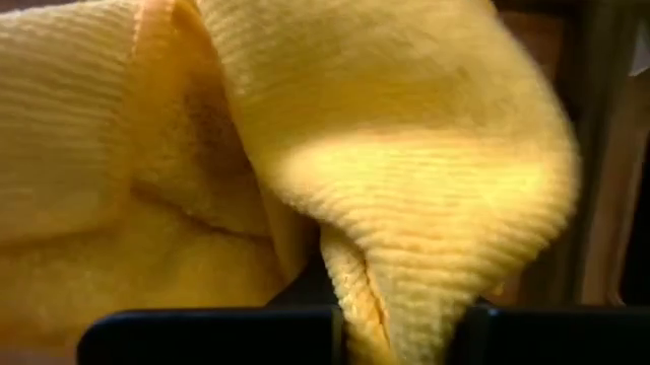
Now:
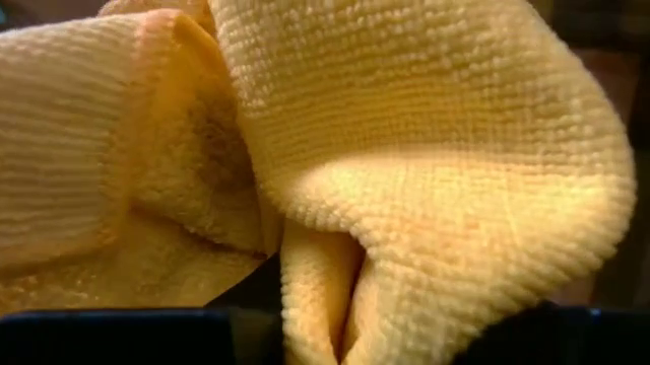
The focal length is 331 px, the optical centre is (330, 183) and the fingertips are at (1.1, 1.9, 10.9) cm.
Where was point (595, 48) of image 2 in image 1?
[524, 12]
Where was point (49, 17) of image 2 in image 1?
out of view
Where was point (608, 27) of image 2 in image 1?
out of view
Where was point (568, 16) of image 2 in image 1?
out of view
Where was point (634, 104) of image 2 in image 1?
[560, 61]
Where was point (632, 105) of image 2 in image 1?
[558, 61]
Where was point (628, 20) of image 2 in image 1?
out of view
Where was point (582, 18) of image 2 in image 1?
out of view
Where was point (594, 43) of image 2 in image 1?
[526, 7]
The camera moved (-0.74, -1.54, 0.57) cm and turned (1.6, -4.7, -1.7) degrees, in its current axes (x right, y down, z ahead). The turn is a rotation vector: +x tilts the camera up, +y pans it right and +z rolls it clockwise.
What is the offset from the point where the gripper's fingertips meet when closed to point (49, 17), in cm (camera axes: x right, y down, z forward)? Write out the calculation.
In image 1: out of view, so can't triangulate
Estimated depth ≈ 14.8 cm
Right of the camera ≈ -12.8 cm
Down from the camera ≈ -7.5 cm
From the fingertips = (right, down, depth) - fingertips = (-12.8, -7.5, 14.8) - (1.1, 1.9, 10.9) = (-13.9, -9.4, 3.9) cm
Between the fingers? no
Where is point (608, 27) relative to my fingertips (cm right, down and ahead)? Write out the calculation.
In image 1: out of view, so can't triangulate
Estimated depth ≈ 14.0 cm
Right of the camera ≈ 11.9 cm
Down from the camera ≈ -6.7 cm
From the fingertips = (right, down, depth) - fingertips = (11.9, -6.7, 14.0) - (1.1, 1.9, 10.9) = (10.8, -8.6, 3.1) cm
Between the fingers? no
